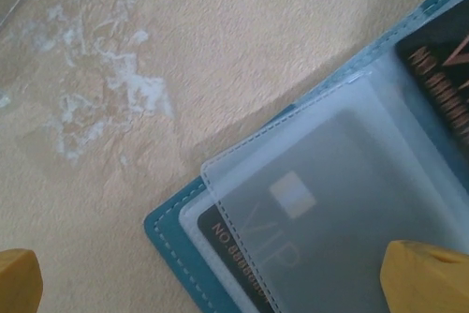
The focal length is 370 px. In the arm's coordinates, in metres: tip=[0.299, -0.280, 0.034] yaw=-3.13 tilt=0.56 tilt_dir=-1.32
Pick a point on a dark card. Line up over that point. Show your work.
Dark card: pixel (212, 226)
Spot straight below the gripper: (211, 252)
Error right in the picture ≈ 0.000 m
Error up in the picture ≈ 0.008 m
Picture right, in the arm's axes = (cos(yaw), sin(yaw)) = (cos(-3.13), sin(-3.13)) = (-1.000, -0.012)
Picture up, in the arm's axes = (-sin(yaw), cos(yaw)) = (0.012, -1.000)
Move = error right · picture right + error up · picture up = 0.000 · (-1.000, -0.012) + 0.008 · (0.012, -1.000) = (0.000, -0.008) m
New position = tip + move = (0.299, -0.280) + (0.000, -0.008) = (0.299, -0.288) m
Distance to move = √(0.000² + (-0.008)²) = 0.008 m
Lined up before the move (within 0.02 m)? 0.008 < 0.02, so yes
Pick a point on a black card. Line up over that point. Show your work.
Black card: pixel (454, 55)
Spot straight below the gripper: (211, 252)
Error right in the picture ≈ 0.063 m
Error up in the picture ≈ 0.053 m
Picture right, in the arm's axes = (cos(yaw), sin(yaw)) = (cos(-3.13), sin(-3.13)) = (-1.000, -0.012)
Picture up, in the arm's axes = (-sin(yaw), cos(yaw)) = (0.012, -1.000)
Move = error right · picture right + error up · picture up = 0.063 · (-1.000, -0.012) + 0.053 · (0.012, -1.000) = (-0.062, -0.054) m
New position = tip + move = (0.299, -0.280) + (-0.062, -0.054) = (0.237, -0.334) m
Distance to move = √((-0.062)² + (-0.054)²) = 0.082 m
Lined up before the move (within 0.02 m)? 0.082 ≥ 0.02, so no
